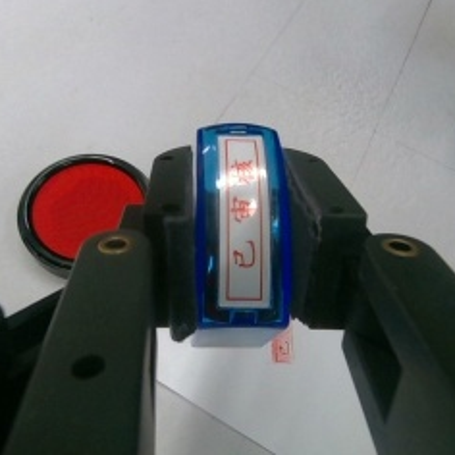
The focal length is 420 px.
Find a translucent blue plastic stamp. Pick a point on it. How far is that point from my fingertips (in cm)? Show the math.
Where the fingertips would meet: at (224, 205), depth ≈ 10.8 cm
Translucent blue plastic stamp: at (241, 186), depth ≈ 8.5 cm
Ahead = object depth - fingertip depth = 8.5 - 10.8 = -2.3 cm
Right of the fingertips ≈ 0.3 cm
Down from the fingertips ≈ -0.3 cm
Distance = √(ahead² + right² + down²) = √((-2.3)² + 0.3² + (-0.3)²) = 2.3 cm
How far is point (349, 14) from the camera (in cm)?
33.3
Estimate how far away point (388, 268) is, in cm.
7.2
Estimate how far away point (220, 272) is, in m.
0.09
